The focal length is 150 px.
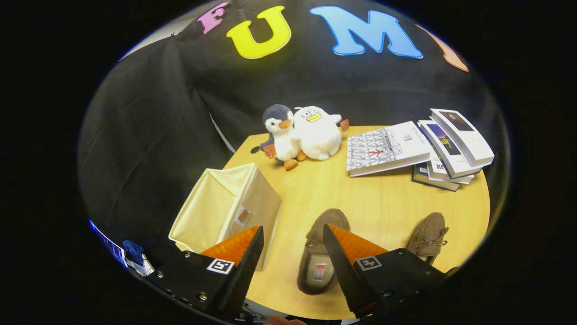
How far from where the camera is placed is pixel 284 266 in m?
0.28

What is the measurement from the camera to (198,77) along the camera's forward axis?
2.042 ft

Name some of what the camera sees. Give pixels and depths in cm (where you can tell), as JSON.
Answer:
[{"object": "round light-wood table", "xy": [360, 198], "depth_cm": 34.8}, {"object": "cream fabric storage box", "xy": [230, 207]}, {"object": "white plush duck", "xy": [318, 133], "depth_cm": 43.0}, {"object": "plush penguin", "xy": [281, 136], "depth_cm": 45.9}]

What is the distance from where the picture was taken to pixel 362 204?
1.102 ft

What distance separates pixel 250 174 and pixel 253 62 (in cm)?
60.4

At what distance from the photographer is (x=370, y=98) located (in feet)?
1.48

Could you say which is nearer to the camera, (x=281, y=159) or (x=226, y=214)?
(x=226, y=214)

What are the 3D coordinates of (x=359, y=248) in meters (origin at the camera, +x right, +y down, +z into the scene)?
(0.050, 0.069, 0.088)

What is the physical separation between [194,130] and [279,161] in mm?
710

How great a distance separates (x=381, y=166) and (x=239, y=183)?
389 mm

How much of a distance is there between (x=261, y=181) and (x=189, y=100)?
0.92m

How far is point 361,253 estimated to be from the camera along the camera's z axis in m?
0.08

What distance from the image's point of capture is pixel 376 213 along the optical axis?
0.30 metres

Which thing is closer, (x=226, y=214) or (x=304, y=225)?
(x=304, y=225)

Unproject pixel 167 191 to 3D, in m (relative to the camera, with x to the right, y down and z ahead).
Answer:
(-0.794, 0.165, 0.674)

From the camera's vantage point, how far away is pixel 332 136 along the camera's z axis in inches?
17.39

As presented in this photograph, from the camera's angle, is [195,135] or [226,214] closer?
[226,214]

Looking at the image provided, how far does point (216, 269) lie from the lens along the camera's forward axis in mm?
56
